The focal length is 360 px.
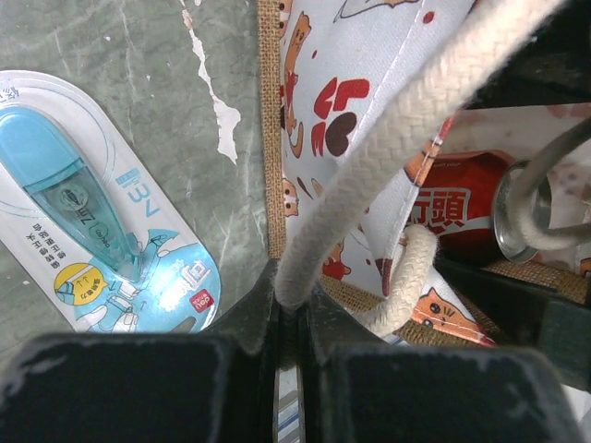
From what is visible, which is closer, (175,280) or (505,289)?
(505,289)

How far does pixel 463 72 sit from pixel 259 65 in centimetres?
18.1

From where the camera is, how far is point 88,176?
169 millimetres

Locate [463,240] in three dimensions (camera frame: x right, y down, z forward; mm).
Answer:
(85, 8, 182)

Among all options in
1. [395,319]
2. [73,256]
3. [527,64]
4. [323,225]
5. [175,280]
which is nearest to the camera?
[323,225]

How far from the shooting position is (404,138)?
69 millimetres

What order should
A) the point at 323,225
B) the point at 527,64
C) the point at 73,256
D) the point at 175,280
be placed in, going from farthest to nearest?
the point at 175,280
the point at 73,256
the point at 527,64
the point at 323,225

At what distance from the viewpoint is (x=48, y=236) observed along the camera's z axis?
17.6 cm

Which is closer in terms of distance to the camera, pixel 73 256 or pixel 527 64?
pixel 527 64

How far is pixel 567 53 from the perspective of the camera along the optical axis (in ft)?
0.46

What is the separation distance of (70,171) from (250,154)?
101 mm

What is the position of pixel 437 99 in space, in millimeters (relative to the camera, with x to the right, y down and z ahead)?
(26, -23, 66)

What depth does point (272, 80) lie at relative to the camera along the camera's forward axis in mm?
218

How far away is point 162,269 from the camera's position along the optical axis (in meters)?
0.21

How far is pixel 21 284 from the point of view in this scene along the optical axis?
0.17 metres

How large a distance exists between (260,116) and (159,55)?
0.07m

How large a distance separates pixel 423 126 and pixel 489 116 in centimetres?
17.5

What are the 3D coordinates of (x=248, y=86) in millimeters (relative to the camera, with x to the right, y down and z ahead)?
(-28, -85, 222)

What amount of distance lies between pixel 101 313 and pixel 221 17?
0.590 feet

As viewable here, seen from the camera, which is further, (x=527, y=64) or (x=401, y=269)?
(x=527, y=64)

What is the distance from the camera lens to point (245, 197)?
22.9 cm

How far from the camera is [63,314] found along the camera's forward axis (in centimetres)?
18.4

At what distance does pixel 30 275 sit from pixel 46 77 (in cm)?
9.5
